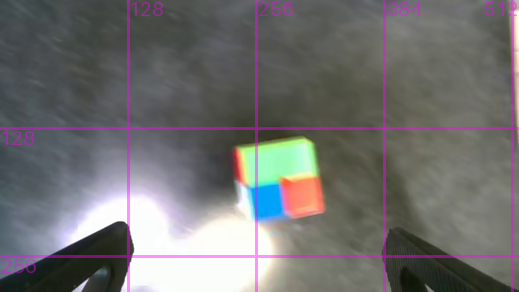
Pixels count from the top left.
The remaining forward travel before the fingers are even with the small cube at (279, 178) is 85 mm.
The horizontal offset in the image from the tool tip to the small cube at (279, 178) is 13 mm to the right.
